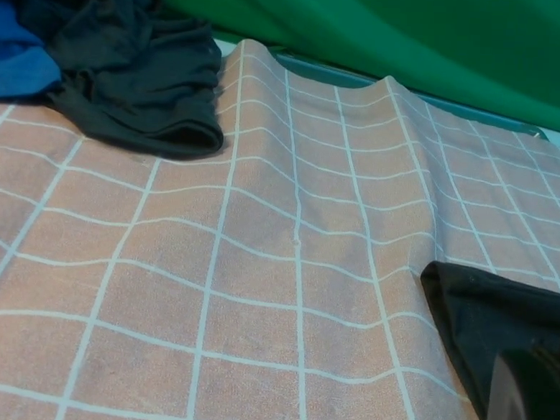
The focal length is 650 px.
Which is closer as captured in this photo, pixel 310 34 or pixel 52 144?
pixel 52 144

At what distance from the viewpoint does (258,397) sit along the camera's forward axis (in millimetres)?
280

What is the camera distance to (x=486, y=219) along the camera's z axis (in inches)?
18.07

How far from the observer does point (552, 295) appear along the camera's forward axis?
0.39 meters

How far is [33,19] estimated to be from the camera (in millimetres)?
452

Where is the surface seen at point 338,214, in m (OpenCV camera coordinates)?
(0.038, 0.003, 0.419)

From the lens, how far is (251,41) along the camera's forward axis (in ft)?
1.78

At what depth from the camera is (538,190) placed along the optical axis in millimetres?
512

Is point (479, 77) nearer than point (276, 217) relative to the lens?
No

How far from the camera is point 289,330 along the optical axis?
319 mm

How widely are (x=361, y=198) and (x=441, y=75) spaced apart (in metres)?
0.22

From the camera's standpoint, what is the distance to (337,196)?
0.44 m

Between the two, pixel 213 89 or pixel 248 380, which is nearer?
pixel 248 380

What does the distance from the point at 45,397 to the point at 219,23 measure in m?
0.40

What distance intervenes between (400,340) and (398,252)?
0.07 meters

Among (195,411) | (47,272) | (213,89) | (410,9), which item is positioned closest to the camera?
(195,411)

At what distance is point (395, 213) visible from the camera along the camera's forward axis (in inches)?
16.86

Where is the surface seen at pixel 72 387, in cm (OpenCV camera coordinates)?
(-8.3, 7.1, 26.1)

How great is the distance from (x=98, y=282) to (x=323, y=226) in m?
0.15

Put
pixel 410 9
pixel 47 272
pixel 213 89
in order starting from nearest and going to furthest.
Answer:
pixel 47 272 → pixel 213 89 → pixel 410 9

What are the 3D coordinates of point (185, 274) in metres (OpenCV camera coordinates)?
(-0.048, 0.033, 0.334)

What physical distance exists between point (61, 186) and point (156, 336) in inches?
4.76

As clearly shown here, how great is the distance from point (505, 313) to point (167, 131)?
236 mm
